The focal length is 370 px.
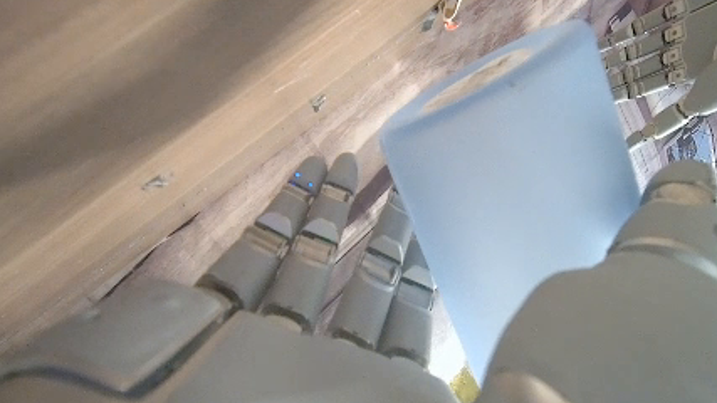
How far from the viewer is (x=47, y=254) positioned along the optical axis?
0.681 ft

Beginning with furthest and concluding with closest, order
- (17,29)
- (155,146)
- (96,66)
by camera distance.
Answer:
(155,146) > (96,66) > (17,29)

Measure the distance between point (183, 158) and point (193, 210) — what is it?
38.2 cm

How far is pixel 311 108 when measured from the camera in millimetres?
465

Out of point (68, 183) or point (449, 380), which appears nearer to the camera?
point (68, 183)

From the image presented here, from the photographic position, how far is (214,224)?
0.691 m

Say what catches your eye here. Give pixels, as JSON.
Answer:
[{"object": "cup", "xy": [528, 187]}]

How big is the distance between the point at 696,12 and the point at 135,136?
1.650 ft

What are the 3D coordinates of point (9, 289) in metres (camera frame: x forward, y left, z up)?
(0.219, 0.203, -0.048)

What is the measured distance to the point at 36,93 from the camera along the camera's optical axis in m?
0.086

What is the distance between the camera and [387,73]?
2.477 feet

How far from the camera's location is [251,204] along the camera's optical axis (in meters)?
0.703

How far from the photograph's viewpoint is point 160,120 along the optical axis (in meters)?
0.151

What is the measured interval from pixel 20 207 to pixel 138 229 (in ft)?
0.780

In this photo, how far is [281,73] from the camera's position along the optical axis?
0.712 ft

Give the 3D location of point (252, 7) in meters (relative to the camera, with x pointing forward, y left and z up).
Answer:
(0.124, 0.032, 0.055)

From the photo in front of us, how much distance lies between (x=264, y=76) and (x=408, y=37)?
0.371 metres

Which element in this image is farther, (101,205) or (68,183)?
(101,205)
